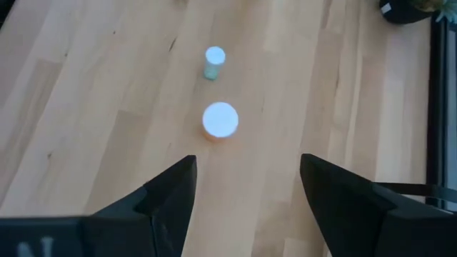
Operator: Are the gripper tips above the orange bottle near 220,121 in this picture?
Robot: No
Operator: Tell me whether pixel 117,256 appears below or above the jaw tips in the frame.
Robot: Below
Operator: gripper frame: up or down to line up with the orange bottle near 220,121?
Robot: Down
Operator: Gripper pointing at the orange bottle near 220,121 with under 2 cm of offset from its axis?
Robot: No
